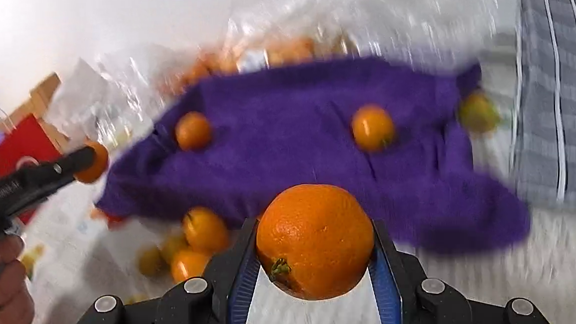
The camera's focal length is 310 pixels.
Query: After rotating the image 360 degrees, does the big orange seen at (x=314, y=238) appear to the left of the smaller oval fruit seen at (x=193, y=130)?
A. no
B. yes
Result: A
Query: Suppose someone pokes the smaller oval fruit seen at (x=193, y=130) so it slides left in the picture; does it go away from the centre or toward the centre of the frame?
A. toward the centre
B. away from the centre
Result: B
